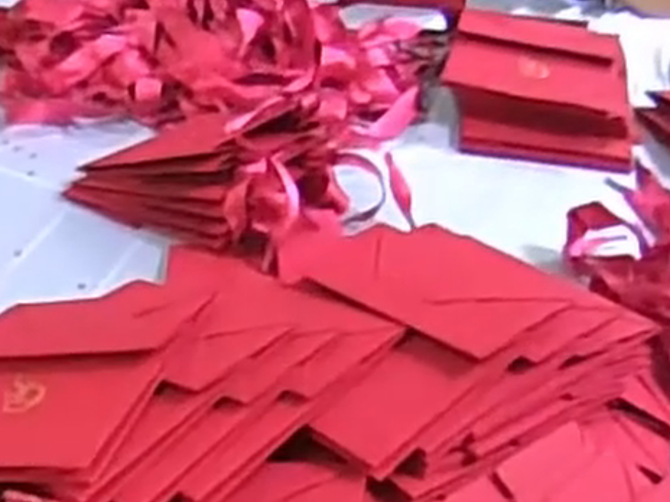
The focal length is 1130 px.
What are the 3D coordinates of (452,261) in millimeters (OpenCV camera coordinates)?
(65, 6, 631)

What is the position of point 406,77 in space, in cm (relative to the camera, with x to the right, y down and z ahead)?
(6.5, -16.0, 102.7)

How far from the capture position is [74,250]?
29.17 inches

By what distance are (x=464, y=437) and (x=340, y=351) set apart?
0.071 meters

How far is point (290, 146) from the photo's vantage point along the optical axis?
806 millimetres

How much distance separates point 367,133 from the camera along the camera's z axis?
3.050ft

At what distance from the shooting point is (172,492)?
49.3 centimetres

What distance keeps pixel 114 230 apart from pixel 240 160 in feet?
0.342

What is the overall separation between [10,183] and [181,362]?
0.334 meters

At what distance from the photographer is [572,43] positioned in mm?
976

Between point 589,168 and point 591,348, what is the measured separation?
0.390 metres

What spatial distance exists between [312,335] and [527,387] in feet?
0.346

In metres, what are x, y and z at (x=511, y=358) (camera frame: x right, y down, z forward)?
(0.083, 0.050, 0.540)

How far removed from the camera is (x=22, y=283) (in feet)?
2.303

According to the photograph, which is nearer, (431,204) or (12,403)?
(12,403)

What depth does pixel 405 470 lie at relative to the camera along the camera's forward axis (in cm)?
51.6

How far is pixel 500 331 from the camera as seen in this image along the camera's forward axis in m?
0.542

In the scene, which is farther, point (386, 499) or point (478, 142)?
point (478, 142)

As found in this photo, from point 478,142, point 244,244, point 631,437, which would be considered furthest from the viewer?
point 478,142

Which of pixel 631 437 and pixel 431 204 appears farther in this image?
pixel 431 204

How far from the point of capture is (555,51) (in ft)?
3.183

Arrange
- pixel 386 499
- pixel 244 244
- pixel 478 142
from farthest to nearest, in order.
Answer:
pixel 478 142
pixel 244 244
pixel 386 499

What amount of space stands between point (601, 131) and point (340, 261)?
1.171ft
